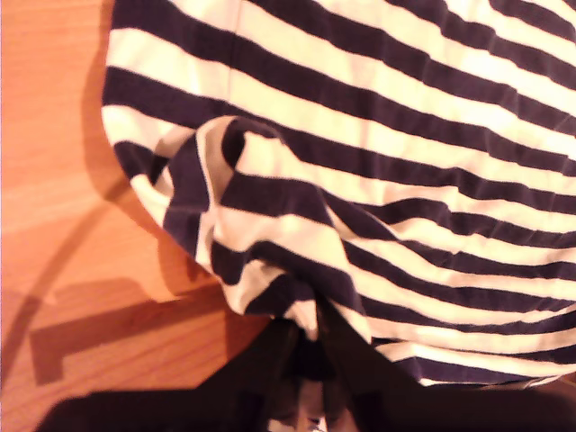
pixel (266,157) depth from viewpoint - 12.5 centimetres.
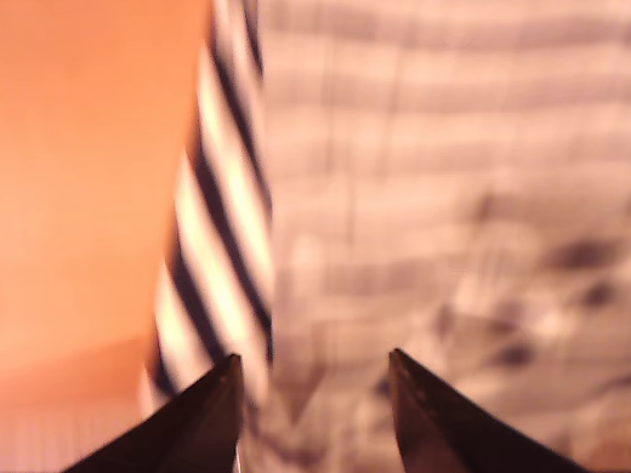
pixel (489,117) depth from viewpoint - 25.5 centimetres.
